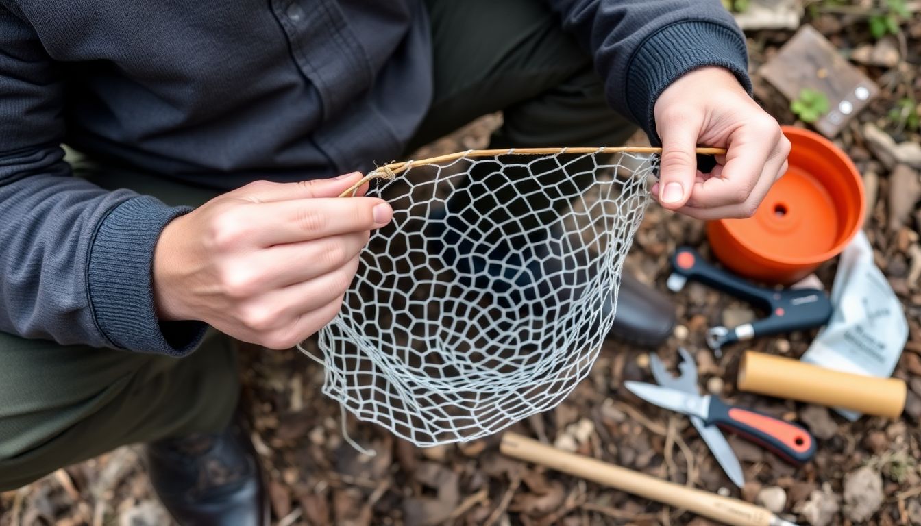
What distance is the orange plastic container at (795, 215) from the camera at? Round it. Don't use digits.
eighty-one centimetres
The thin wooden dowel at (508, 152) vs the black handled tool at (734, 420): is the first one nearer the camera? (Y/N)
Y
what depth is the ribbed knit cuff at (133, 281) at
Round it. Don't use digits.
fifty-two centimetres
